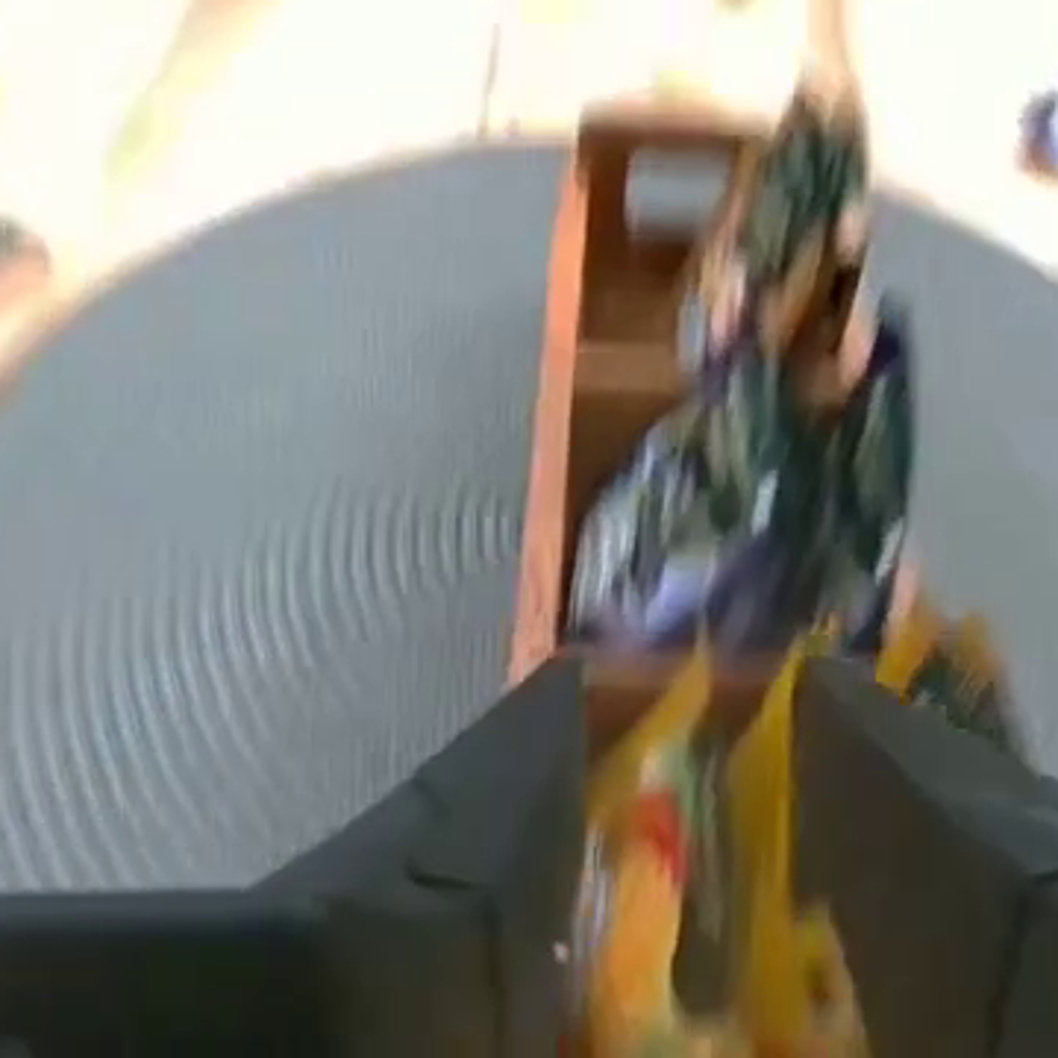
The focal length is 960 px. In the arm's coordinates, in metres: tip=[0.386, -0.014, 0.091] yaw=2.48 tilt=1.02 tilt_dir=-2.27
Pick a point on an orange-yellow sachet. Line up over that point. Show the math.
Orange-yellow sachet: pixel (650, 915)
Where the gripper would land: (658, 853)
Offset right in the image: about -0.001 m
Offset up in the image: about -0.008 m
Image right, in the arm's axes = (cos(yaw), sin(yaw)) = (cos(2.48), sin(2.48)) = (-0.789, 0.614)
Image up, in the arm's axes = (-sin(yaw), cos(yaw)) = (-0.614, -0.789)
Move = offset right * image right + offset up * image up = -0.001 * (-0.789, 0.614) + (-0.008) * (-0.614, -0.789) = (0.006, 0.006) m
Goal = tip + move = (0.386, -0.014) + (0.006, 0.006) = (0.392, -0.008) m
Distance to move = sqrt(0.006^2 + 0.006^2) = 0.008 m
Lined up before the move (within 0.02 m)? 0.008 < 0.02, so yes
